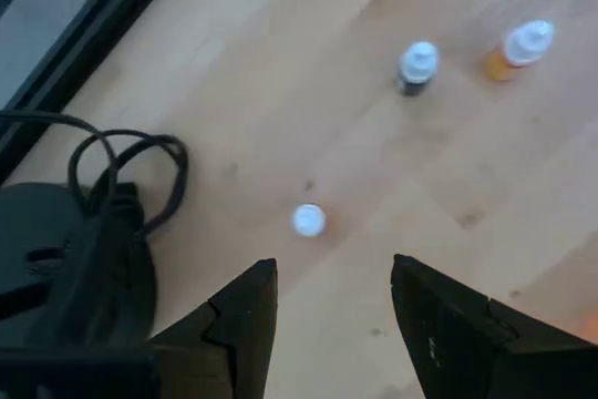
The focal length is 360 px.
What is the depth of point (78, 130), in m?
0.261
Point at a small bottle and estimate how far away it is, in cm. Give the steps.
Pixel: (525, 44)
Edge pixels: (491, 78), (549, 22)
Span in the image = sqrt((549 - 491)^2 + (78 - 22)^2) = 81 px
Physical span ≈ 4.1 cm
Distance from the camera = focal length * physical span / span in the image = 360 * 4.1 / 81 = 18.2 cm
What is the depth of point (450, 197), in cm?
21.7
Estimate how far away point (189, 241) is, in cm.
24.8
